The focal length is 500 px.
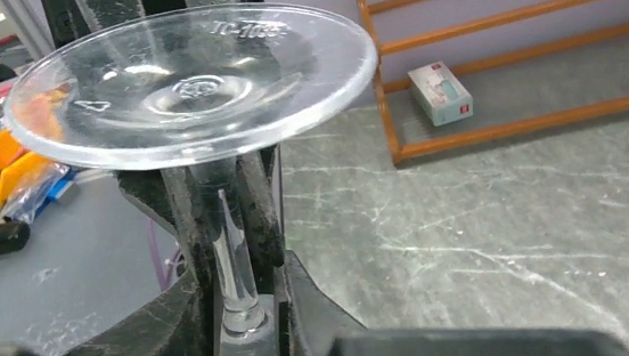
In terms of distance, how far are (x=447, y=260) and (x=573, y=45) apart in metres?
0.44

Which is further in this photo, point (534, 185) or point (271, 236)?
point (534, 185)

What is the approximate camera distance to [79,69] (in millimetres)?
110

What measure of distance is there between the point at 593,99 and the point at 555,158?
0.391 feet

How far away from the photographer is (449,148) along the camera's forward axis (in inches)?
27.22

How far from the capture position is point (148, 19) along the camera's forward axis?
12.8 cm

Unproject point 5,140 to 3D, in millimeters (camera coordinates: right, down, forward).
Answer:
(-590, -71, 892)

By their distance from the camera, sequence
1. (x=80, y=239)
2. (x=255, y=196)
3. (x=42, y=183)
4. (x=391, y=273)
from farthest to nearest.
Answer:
(x=42, y=183)
(x=80, y=239)
(x=391, y=273)
(x=255, y=196)

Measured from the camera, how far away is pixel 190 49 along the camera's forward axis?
11.7 cm

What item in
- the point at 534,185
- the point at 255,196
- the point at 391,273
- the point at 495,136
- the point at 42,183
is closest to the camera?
the point at 255,196

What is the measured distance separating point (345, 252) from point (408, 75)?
315 millimetres

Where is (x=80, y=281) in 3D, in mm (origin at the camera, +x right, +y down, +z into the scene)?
(-339, 149, 680)

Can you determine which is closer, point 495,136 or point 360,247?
point 360,247

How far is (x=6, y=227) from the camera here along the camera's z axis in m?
0.77

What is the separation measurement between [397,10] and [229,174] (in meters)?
0.68

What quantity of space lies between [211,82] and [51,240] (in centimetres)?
79.0

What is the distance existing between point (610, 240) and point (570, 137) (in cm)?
17.1

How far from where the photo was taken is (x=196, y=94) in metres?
0.10

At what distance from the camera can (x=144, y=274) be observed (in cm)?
66.0

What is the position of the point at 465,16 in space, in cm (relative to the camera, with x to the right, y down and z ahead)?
(21.5, -23.2, 74.0)

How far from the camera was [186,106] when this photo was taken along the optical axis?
96mm

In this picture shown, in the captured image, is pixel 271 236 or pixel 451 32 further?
pixel 451 32

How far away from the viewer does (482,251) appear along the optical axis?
0.56 m
